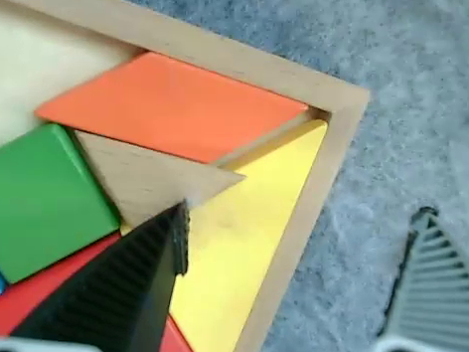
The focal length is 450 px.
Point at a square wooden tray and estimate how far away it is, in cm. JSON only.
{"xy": [182, 30], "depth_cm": 11.6}
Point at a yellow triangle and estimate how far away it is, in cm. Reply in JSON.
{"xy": [245, 241], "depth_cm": 13.7}
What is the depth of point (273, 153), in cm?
13.0
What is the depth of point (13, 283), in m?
0.131
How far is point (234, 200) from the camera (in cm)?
13.2
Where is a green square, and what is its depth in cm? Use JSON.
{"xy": [27, 200], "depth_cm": 12.2}
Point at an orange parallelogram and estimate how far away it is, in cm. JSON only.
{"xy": [172, 105], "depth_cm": 12.2}
